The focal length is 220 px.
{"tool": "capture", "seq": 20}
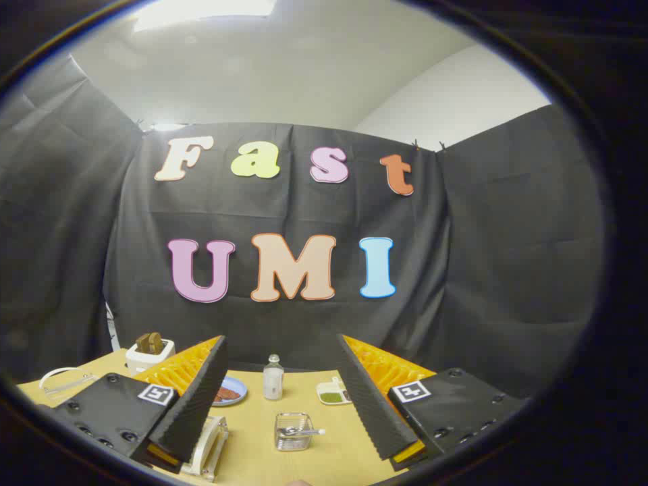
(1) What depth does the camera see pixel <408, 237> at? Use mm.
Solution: 1127 millimetres.
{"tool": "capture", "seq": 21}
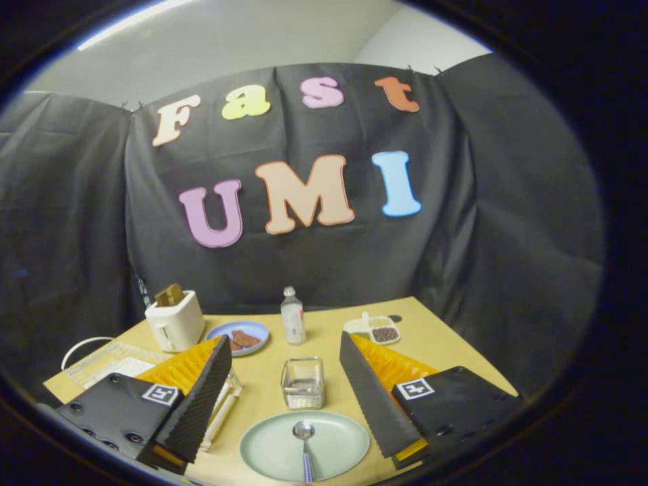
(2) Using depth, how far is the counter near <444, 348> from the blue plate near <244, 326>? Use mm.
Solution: 638 millimetres.
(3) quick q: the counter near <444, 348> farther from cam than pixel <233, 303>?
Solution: No.
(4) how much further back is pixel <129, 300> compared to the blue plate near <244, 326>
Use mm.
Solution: 115 millimetres.
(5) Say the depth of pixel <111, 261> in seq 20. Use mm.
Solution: 723 millimetres.
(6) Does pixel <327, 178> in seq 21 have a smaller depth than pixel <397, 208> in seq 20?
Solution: Yes.
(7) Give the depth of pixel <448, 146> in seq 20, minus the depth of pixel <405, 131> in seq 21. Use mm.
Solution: 360 millimetres.
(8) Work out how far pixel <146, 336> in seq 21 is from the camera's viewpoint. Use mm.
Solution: 572 millimetres.
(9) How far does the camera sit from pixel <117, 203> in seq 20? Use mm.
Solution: 804 millimetres.
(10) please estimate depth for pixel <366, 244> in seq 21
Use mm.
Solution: 907 millimetres.
